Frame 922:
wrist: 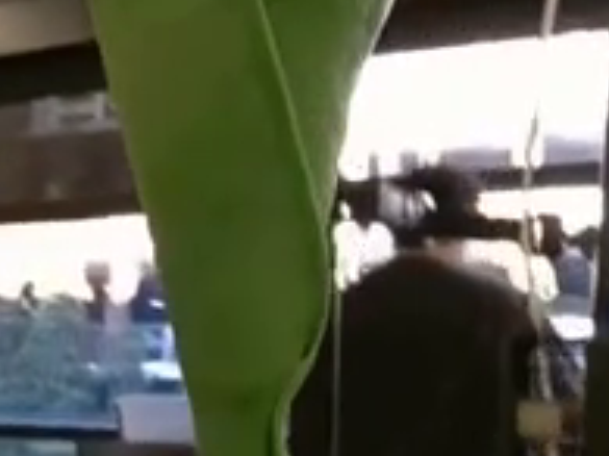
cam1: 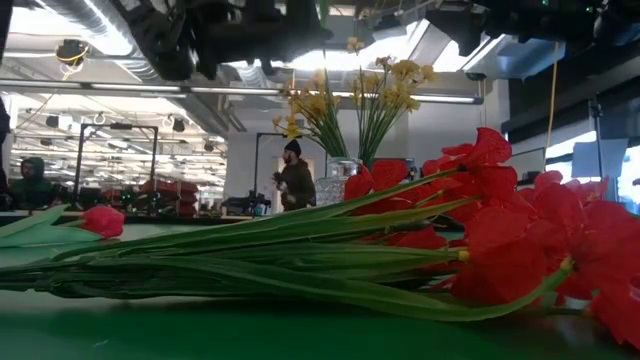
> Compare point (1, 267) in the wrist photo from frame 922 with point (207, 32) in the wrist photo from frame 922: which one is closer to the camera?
Point (207, 32) in the wrist photo from frame 922
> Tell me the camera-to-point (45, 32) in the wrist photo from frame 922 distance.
3.53 m
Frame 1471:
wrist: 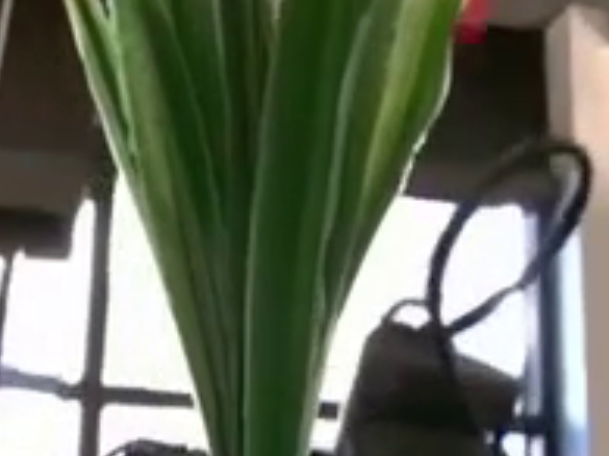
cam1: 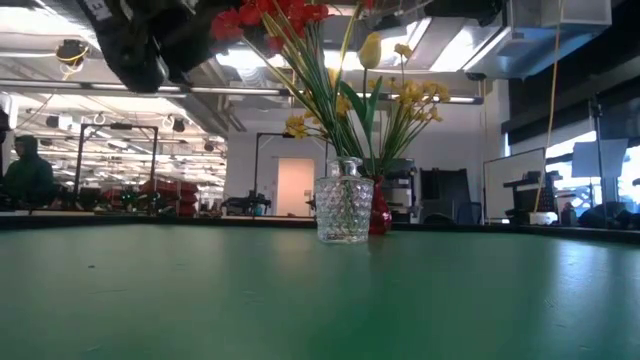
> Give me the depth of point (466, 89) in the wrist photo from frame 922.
3.20 m
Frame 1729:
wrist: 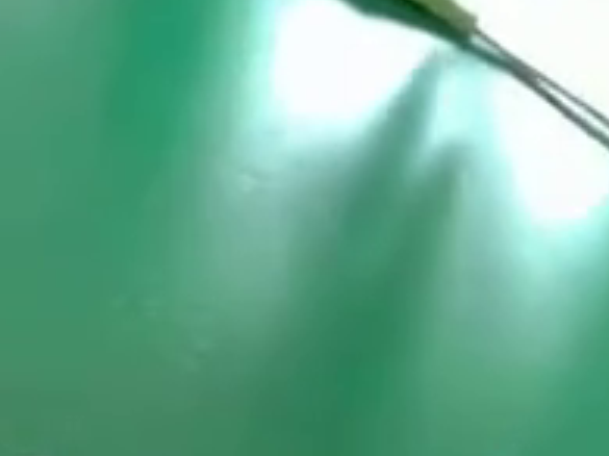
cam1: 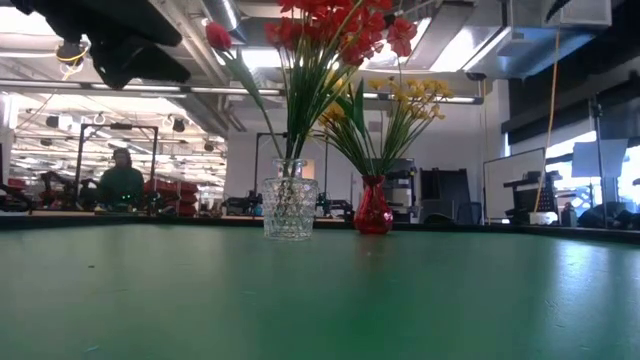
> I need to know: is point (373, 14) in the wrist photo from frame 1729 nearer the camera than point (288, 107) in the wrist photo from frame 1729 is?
No
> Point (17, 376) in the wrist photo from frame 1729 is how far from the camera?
0.29 m
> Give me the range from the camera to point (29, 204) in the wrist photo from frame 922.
3.61 m
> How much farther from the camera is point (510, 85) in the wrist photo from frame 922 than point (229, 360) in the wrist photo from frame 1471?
3.06 m
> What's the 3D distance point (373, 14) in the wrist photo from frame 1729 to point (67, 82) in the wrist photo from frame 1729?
0.17 m
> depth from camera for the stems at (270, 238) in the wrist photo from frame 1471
0.09 m
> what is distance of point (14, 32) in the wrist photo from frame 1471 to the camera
3.29 m
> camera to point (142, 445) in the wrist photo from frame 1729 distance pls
0.29 m
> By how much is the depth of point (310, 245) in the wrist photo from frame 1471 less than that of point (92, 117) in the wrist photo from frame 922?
3.51 m
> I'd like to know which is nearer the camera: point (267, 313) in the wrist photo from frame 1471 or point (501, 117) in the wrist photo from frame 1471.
Point (267, 313) in the wrist photo from frame 1471
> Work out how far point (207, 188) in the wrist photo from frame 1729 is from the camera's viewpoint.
0.38 m
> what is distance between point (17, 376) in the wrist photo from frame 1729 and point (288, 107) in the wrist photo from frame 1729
0.18 m
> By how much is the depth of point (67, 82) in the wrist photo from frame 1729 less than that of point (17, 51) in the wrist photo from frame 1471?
2.87 m
